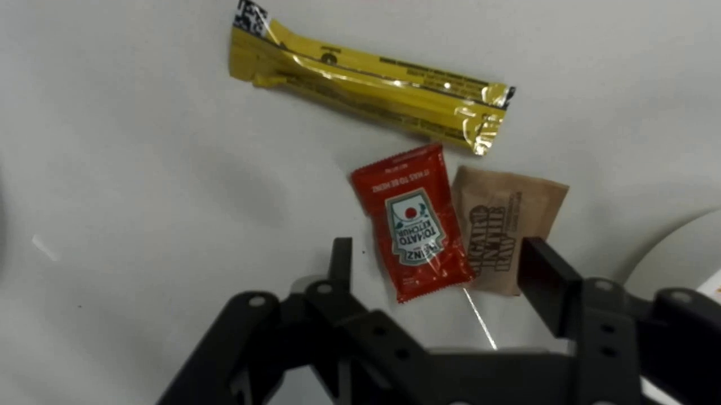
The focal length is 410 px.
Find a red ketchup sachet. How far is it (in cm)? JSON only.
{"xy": [414, 225], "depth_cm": 17.4}
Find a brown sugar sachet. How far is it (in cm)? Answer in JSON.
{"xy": [502, 225], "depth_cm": 18.8}
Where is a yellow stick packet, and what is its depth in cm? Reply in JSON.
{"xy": [372, 84], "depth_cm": 14.9}
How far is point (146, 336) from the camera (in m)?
0.200
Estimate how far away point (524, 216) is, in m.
0.187
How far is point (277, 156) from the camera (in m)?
0.168
